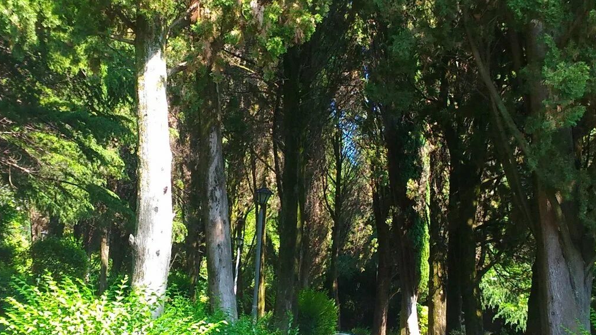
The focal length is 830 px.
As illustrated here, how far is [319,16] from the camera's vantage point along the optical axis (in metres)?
12.4

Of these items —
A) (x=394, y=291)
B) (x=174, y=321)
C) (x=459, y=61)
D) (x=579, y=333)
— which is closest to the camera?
(x=174, y=321)

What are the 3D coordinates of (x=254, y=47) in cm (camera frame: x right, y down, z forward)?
(-67, -183, 1265)

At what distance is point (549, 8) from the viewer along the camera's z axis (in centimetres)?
1082

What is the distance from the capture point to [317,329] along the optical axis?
22.5m

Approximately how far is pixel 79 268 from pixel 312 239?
57.5ft

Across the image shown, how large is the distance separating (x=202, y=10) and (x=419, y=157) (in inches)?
626

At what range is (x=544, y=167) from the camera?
1146 cm

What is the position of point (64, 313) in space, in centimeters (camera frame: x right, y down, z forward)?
(-205, 128, 721)

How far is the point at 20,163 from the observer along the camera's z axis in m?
17.8

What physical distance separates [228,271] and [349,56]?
7.63 metres

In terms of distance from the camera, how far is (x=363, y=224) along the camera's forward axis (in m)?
43.6

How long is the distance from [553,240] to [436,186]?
14754mm

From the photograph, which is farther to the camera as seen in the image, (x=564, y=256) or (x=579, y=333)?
(x=564, y=256)

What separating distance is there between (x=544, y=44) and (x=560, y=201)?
220cm

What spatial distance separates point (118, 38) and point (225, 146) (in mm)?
13292

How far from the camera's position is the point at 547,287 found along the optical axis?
11.6 metres

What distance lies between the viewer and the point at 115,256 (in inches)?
1294

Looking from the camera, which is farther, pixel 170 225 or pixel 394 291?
pixel 394 291

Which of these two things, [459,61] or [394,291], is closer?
[459,61]

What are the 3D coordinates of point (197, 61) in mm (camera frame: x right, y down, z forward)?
(-1469, -1537, 12096)

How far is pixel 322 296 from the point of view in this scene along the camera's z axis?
25153 millimetres

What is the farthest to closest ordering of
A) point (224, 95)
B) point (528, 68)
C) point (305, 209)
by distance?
point (305, 209), point (224, 95), point (528, 68)
